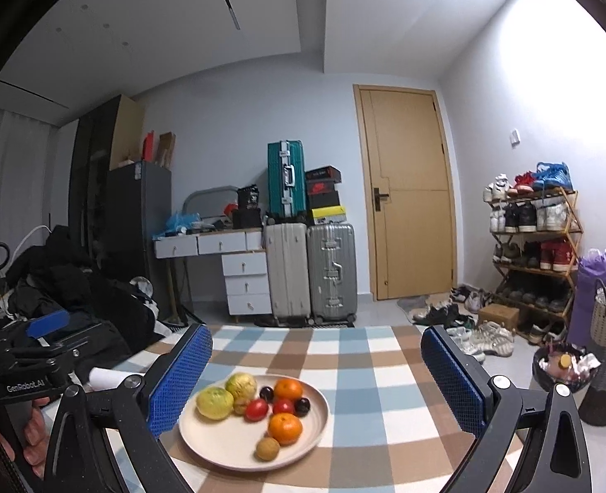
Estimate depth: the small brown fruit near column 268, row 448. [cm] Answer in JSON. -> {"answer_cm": 21.6}
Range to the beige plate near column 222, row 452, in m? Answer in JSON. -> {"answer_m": 0.222}
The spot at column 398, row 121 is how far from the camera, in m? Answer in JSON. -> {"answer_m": 2.328}
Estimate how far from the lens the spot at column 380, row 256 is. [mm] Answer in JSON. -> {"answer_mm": 2398}
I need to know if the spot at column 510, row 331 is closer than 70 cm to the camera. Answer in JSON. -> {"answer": false}
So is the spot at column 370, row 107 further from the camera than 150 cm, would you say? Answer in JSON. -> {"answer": true}
